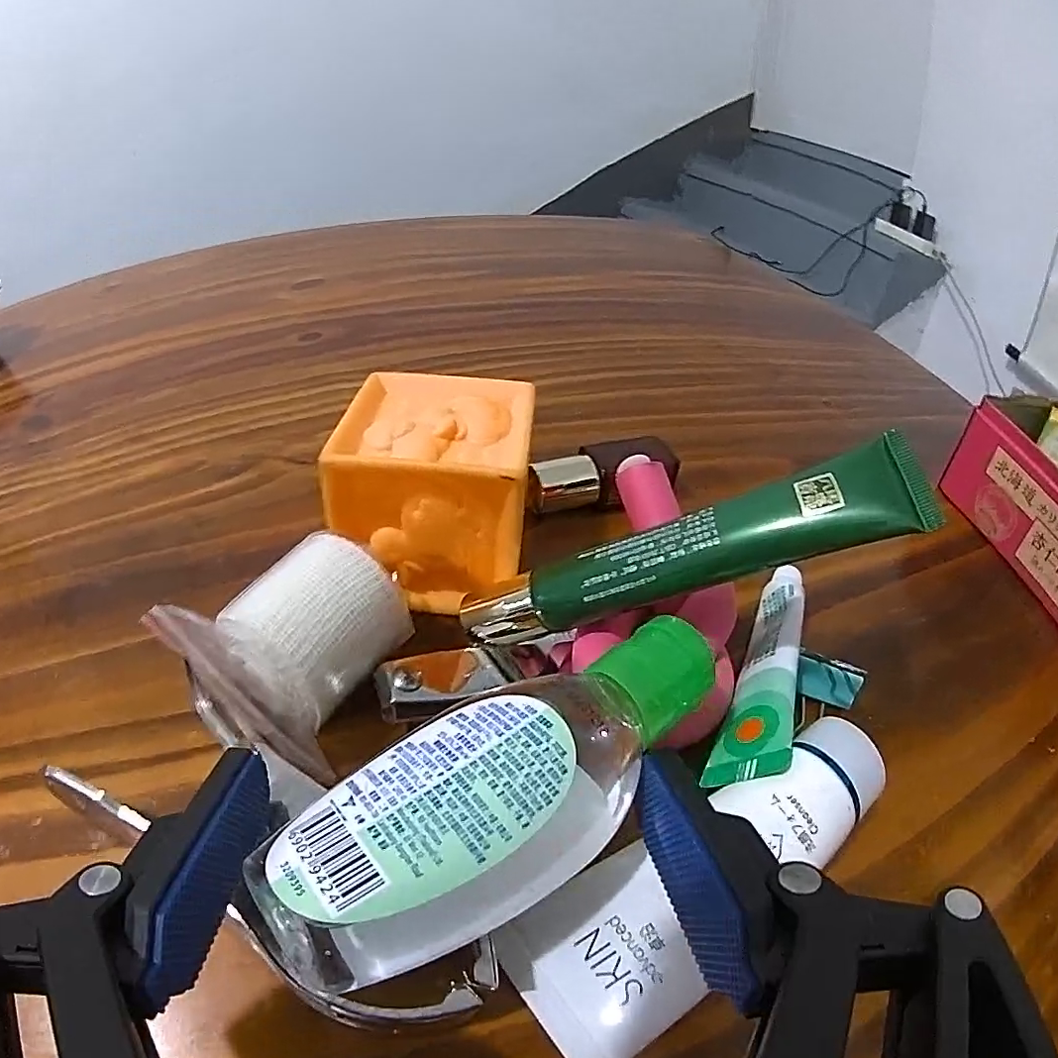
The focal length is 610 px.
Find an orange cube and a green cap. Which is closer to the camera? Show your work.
Orange cube: pixel (427, 458), depth ≈ 15.5 cm
Green cap: pixel (664, 664), depth ≈ 12.3 cm
Compare the depths: 12.3 < 15.5
Closer: green cap
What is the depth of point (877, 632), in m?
0.182
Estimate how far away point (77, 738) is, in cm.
15.3
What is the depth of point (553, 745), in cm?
10.2
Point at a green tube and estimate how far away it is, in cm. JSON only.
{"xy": [867, 493], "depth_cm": 10.8}
